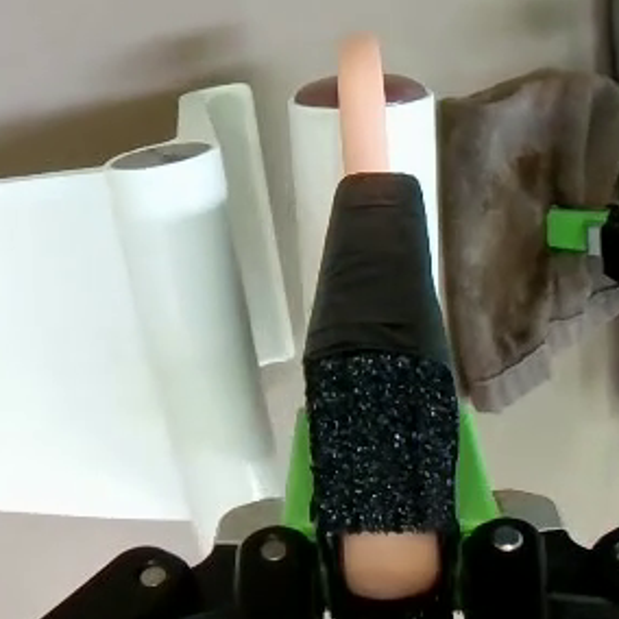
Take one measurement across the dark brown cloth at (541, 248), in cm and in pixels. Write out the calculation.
True size ≈ 16.8 cm
Endpoints: (537, 73), (545, 378)
Apparent size = sqrt((545 - 537)^2 + (378 - 73)^2) = 305 px
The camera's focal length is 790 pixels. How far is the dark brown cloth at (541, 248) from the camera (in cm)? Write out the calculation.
Distance = focal length * true size / apparent size = 790 * 16.8 / 305 = 43.5 cm
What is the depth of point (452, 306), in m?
0.38
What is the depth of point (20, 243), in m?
0.19
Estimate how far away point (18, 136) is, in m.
0.23
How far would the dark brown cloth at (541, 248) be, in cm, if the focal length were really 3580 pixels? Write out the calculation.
Distance = focal length * true size / apparent size = 3580 * 16.8 / 305 = 197.2 cm
